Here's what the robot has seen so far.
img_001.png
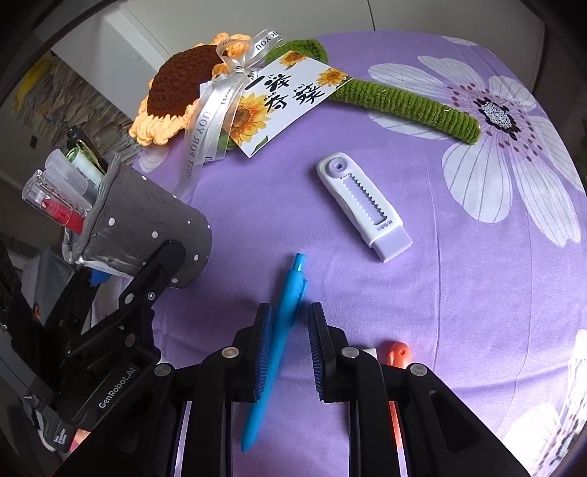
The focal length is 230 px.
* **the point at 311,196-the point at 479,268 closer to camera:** the point at 479,268
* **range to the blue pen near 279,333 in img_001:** 12.4 centimetres
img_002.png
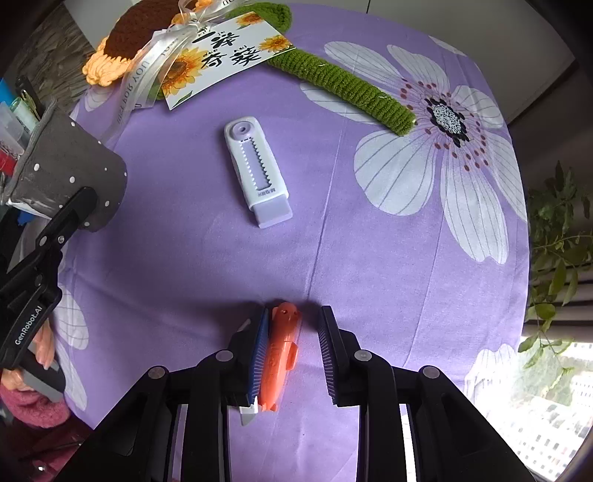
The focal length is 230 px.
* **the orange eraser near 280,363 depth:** 11.1 centimetres
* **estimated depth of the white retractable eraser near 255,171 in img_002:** 12.7 centimetres
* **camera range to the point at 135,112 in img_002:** 14.9 centimetres
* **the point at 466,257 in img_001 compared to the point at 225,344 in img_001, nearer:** the point at 466,257 in img_001
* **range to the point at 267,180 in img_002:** 12.6 centimetres
